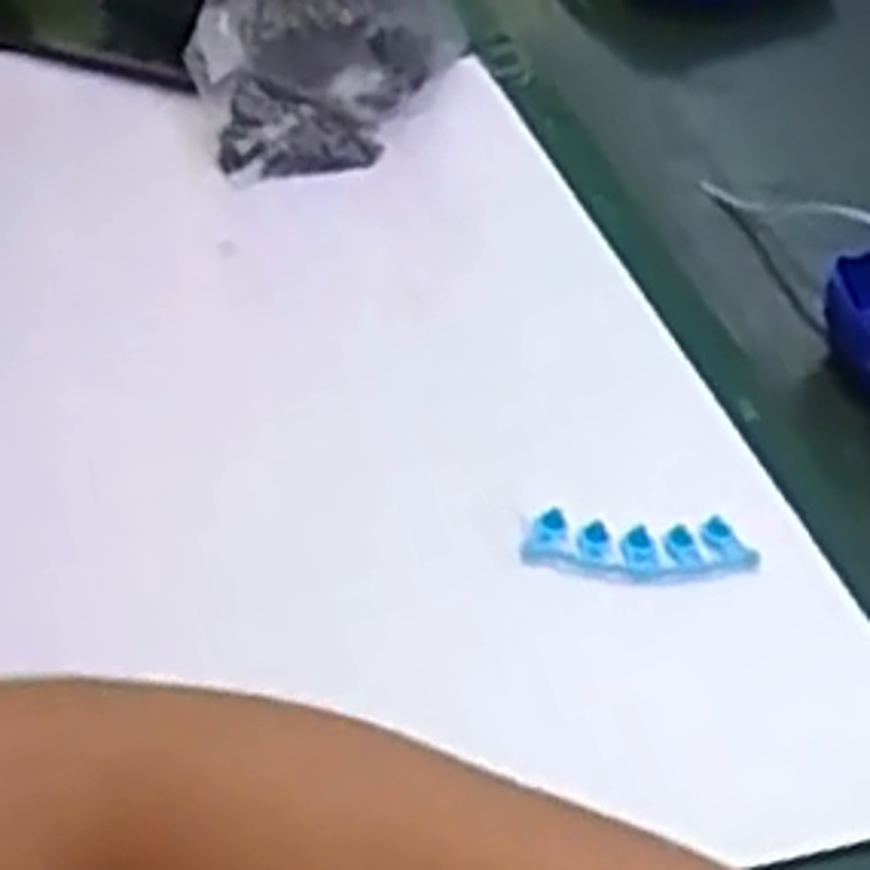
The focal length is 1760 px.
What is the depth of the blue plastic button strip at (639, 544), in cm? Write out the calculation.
Opposite edges: (519, 542), (759, 556)
True size ~ 9.9 cm
Size in the image = sqrt((759 - 519)**2 + (556 - 542)**2) = 240 px
Distance from the camera = focal length * true size / size in the image = 1760 * 9.9 / 240 = 72.6 cm
